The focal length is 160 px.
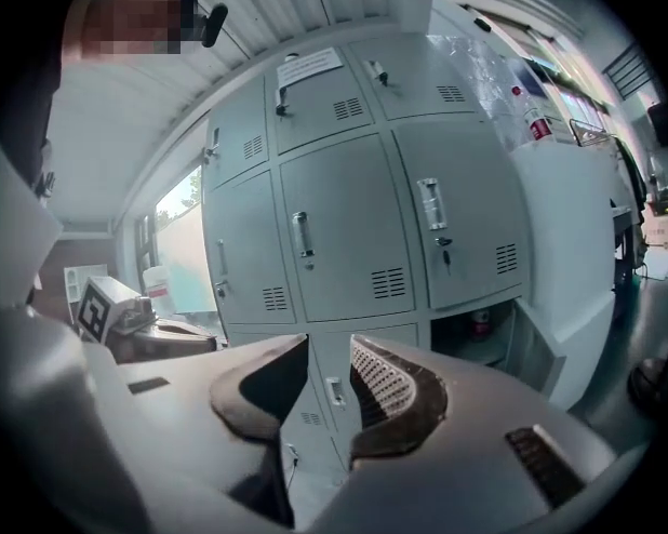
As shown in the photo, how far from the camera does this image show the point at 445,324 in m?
0.551

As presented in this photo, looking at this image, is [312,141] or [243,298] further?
[243,298]

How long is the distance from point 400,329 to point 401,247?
7.35 inches

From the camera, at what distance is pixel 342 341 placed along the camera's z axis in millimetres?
386

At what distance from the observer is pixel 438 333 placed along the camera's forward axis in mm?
549

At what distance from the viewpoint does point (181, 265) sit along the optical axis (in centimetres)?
167.3

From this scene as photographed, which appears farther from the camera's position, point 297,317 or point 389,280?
point 297,317

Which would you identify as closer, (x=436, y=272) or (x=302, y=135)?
(x=436, y=272)

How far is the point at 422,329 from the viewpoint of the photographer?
0.339m

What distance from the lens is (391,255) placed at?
0.337 m

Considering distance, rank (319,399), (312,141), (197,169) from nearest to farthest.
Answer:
(312,141) → (319,399) → (197,169)

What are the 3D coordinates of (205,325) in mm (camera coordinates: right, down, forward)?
(-1535, 728, 1611)

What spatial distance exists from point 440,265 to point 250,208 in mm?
491

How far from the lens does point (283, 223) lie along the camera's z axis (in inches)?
15.23

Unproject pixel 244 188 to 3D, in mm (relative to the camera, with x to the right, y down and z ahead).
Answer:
(-257, -224, 404)

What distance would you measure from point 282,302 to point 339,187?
12.48 inches

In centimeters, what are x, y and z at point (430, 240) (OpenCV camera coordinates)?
(19.6, -5.2, 30.1)

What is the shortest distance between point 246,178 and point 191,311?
87.86 inches

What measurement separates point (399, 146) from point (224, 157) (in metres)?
0.536

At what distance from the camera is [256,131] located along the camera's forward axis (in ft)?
1.236

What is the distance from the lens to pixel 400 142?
0.297 metres

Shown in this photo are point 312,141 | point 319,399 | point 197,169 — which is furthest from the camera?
point 197,169

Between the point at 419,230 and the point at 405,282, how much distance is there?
0.377 ft
